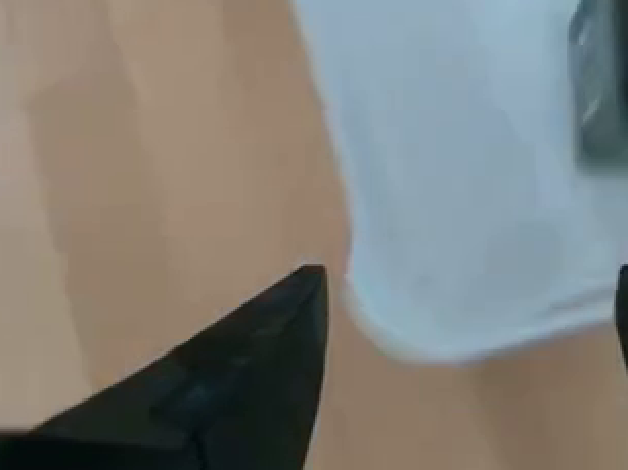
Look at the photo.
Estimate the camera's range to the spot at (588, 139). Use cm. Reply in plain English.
Around 20.5 centimeters.
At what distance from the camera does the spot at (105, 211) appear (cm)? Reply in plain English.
Looks like 28.0 centimeters.
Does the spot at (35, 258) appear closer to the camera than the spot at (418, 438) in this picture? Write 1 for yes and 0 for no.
0
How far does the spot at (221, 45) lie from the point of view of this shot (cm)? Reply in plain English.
It's roughly 26.8 centimeters from the lens.
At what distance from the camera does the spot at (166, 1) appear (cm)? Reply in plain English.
Approximately 27.8 centimeters.
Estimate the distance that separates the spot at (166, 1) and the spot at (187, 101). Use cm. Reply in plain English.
About 4.4 centimeters, straight-line.
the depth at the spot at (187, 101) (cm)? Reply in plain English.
About 27.1 centimeters.
